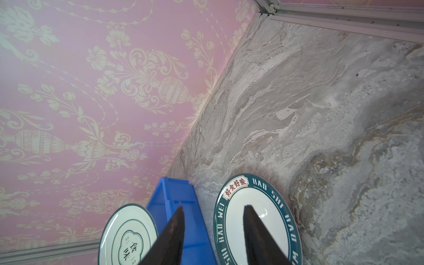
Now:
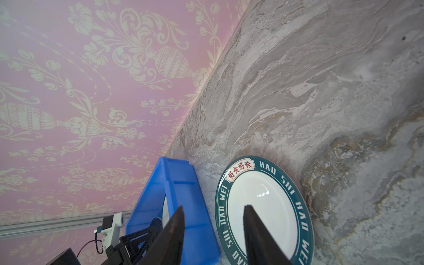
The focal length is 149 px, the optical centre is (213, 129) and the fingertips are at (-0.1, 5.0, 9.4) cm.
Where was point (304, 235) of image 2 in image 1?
[293, 246]
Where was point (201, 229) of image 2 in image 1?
[200, 248]
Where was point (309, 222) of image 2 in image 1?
[297, 233]
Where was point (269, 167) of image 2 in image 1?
[261, 184]
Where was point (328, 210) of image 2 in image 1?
[313, 221]
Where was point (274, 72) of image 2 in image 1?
[262, 99]
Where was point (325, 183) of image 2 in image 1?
[309, 196]
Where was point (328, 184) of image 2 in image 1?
[311, 197]
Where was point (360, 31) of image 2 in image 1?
[326, 68]
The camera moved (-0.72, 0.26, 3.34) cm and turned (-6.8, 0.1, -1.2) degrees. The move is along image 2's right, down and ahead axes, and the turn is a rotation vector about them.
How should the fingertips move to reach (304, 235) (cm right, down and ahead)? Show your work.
Same point in image 1: (293, 246)
Lens distortion: small, but non-square pixels can throw off triangulation
Depth by eye ≈ 18.7 cm
Right of the camera ≈ 11.5 cm
Down from the camera ≈ 12.5 cm
Offset = (right, down, depth) − fingertips = (11.5, 12.5, 18.7) − (-0.1, 5.0, 9.4) = (11.6, 7.5, 9.3) cm
Between the fingers? no
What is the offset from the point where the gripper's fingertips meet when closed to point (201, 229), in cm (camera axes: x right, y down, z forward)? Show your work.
Same point in image 1: (200, 248)
Lens distortion: small
Without the rotation = (200, 248) rotated by (6.8, -0.1, 1.2) degrees = (199, 221)
Parallax in y = 221 − 229 = -8 px, too small to triangulate
Depth by eye ≈ 30.4 cm
Right of the camera ≈ -2.4 cm
Down from the camera ≈ 19.2 cm
Offset = (right, down, depth) − fingertips = (-2.4, 19.2, 30.4) − (-0.1, 5.0, 9.4) = (-2.3, 14.2, 21.0) cm
Between the fingers? no
